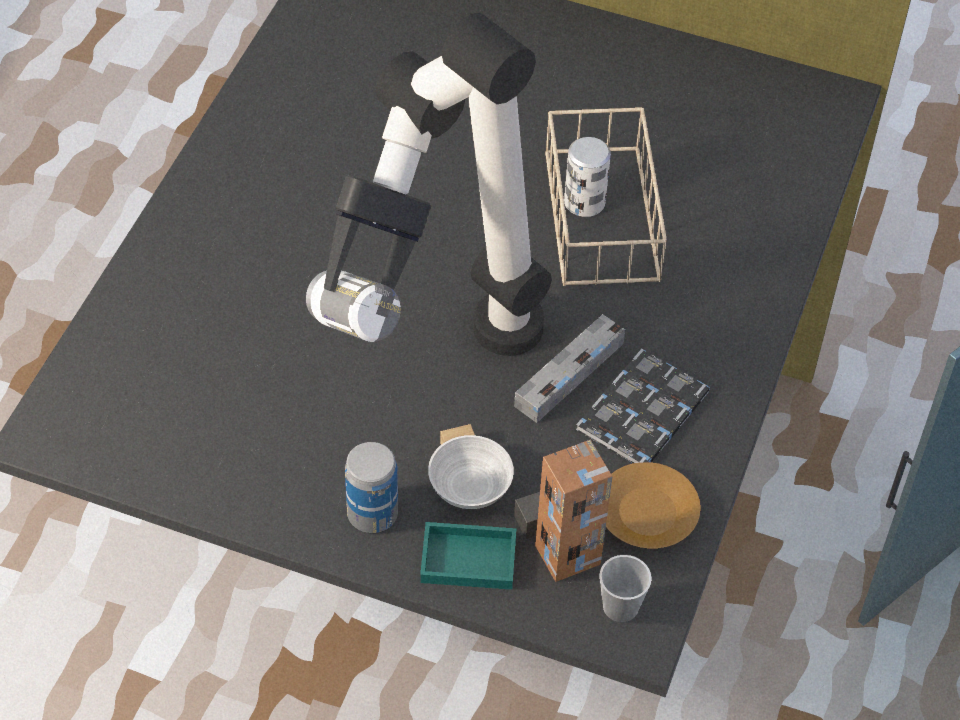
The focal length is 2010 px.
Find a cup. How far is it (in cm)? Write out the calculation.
Pixel: (623, 586)
Edge pixels: (625, 555), (625, 621)
Size in pixels = 621 - 555 = 66 px
Physical size ~ 9.0 cm
Distance from the camera = focal length * physical size / size in pixels = 2010 * 9.0 / 66 = 274.1 cm
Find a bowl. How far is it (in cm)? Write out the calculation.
Pixel: (470, 471)
Edge pixels: (428, 472), (513, 472)
Size in pixels = 513 - 428 = 85 px
Physical size ~ 12.1 cm
Distance from the camera = focal length * physical size / size in pixels = 2010 * 12.1 / 85 = 286.1 cm
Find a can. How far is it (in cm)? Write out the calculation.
Pixel: (587, 176)
Edge pixels: (583, 216), (590, 137)
Size in pixels = sqrt((590 - 583)**2 + (216 - 137)**2) = 79 px
Physical size ~ 13.1 cm
Distance from the camera = focal length * physical size / size in pixels = 2010 * 13.1 / 79 = 333.3 cm
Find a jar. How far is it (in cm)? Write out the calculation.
Pixel: (371, 487)
Edge pixels: (346, 487), (397, 487)
Size in pixels = 397 - 346 = 51 px
Physical size ~ 7.0 cm
Distance from the camera = focal length * physical size / size in pixels = 2010 * 7.0 / 51 = 275.9 cm
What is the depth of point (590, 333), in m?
3.015
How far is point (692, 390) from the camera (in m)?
2.984
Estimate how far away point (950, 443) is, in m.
3.346
